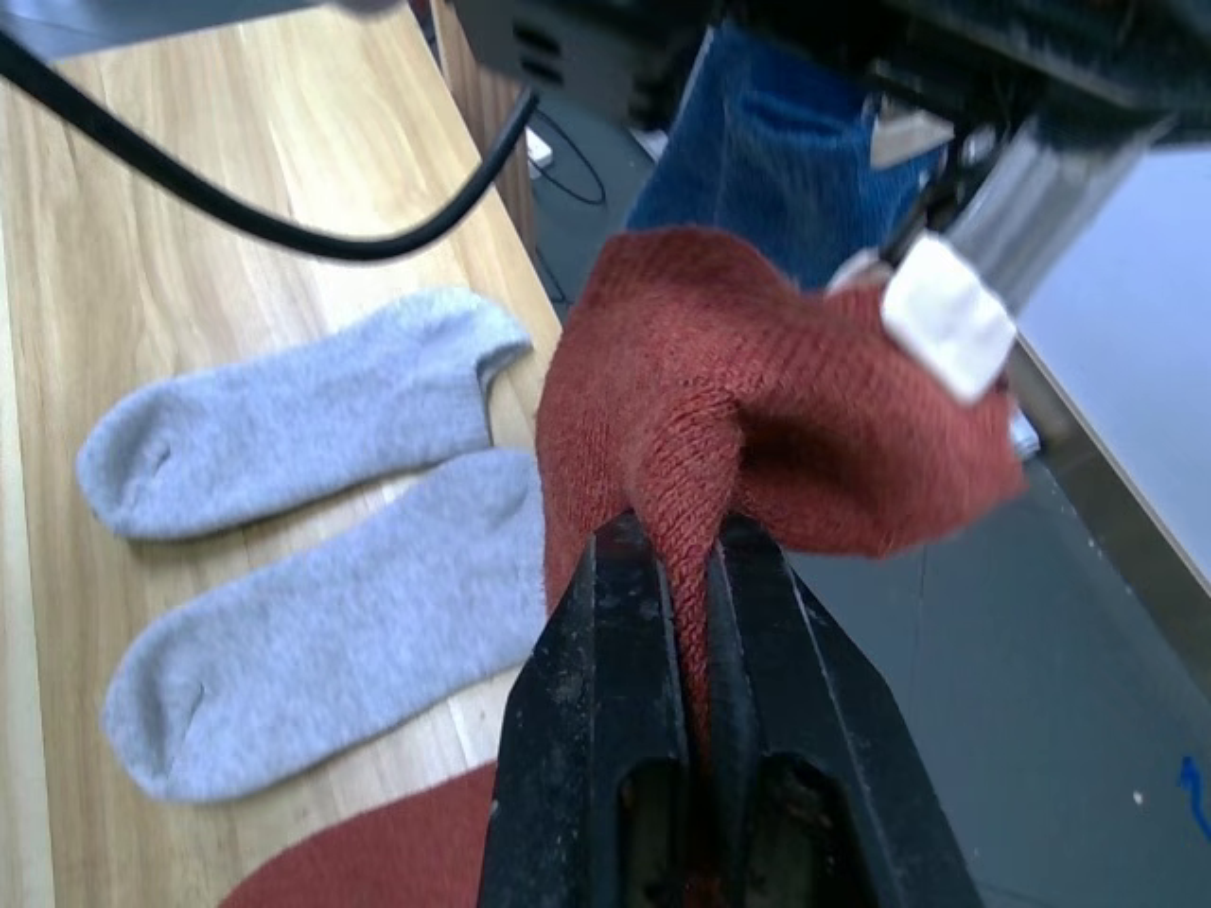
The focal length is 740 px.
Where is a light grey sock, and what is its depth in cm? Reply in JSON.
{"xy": [216, 449], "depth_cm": 30.2}
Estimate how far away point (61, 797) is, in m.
0.255
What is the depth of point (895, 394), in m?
0.086
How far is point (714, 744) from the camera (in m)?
0.067
